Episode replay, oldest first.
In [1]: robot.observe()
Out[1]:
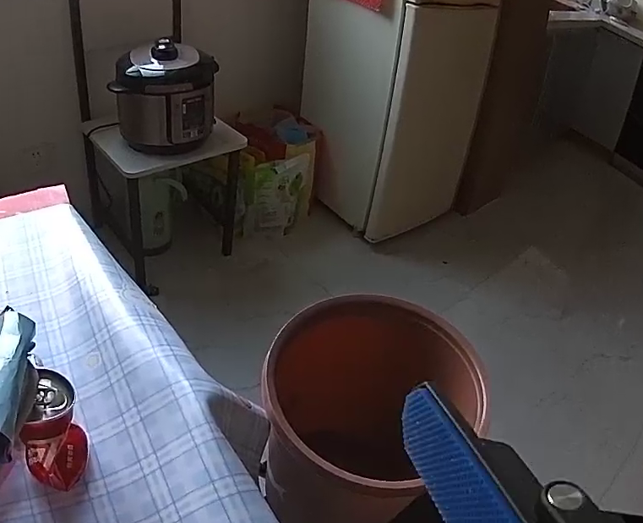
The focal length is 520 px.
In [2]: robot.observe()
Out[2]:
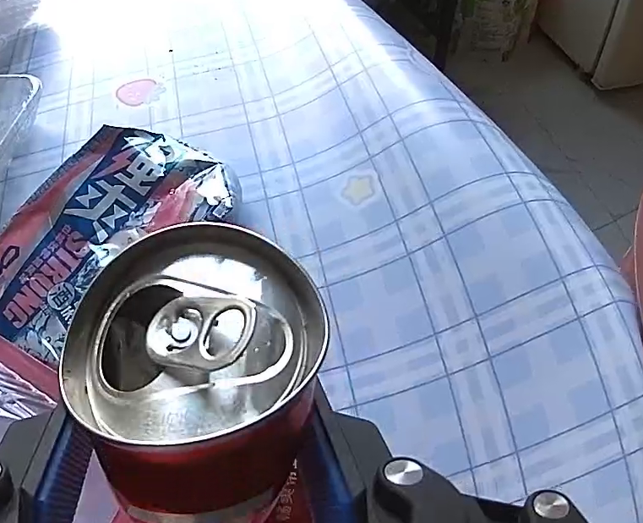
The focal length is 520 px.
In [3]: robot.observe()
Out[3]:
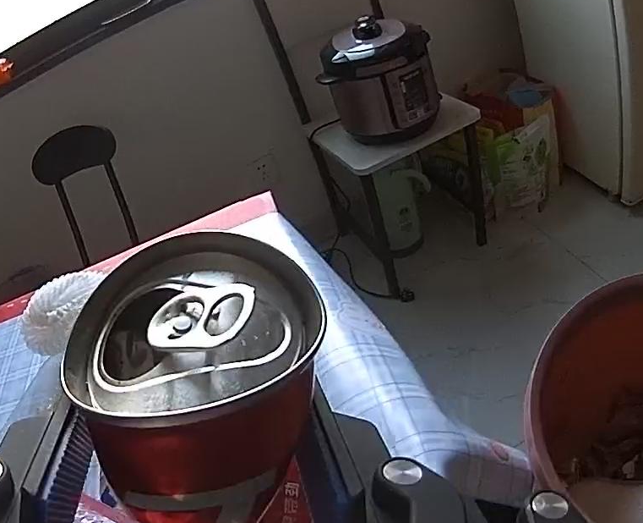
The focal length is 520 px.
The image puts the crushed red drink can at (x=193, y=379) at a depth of 0.09 m.
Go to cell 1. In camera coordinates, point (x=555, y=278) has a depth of 1.93 m.
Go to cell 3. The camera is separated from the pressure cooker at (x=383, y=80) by 1.15 m.
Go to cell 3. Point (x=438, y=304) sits 1.43 m from the camera.
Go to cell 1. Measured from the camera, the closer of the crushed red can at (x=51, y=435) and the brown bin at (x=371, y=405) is the crushed red can.
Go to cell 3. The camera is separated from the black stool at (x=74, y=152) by 1.14 m.
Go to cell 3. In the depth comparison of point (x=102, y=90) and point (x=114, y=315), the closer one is point (x=114, y=315).
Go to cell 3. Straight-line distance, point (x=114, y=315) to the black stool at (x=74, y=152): 1.20 m.
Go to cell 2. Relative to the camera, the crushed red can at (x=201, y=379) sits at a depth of 0.09 m.
